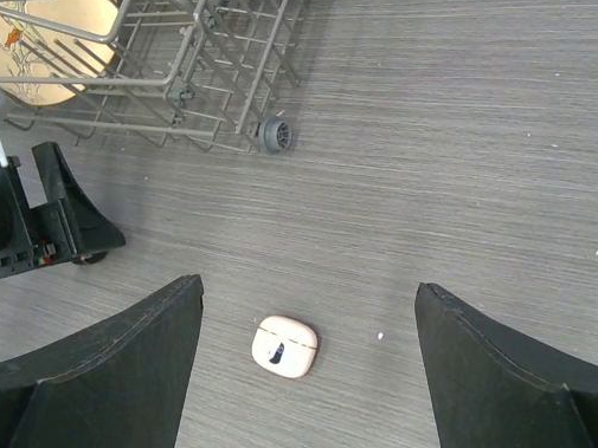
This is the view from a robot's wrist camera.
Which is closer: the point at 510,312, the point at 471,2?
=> The point at 510,312
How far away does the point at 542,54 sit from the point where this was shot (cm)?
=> 38.4 centimetres
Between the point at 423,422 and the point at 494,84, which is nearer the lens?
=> The point at 423,422
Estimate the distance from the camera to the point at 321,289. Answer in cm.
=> 39.7 centimetres
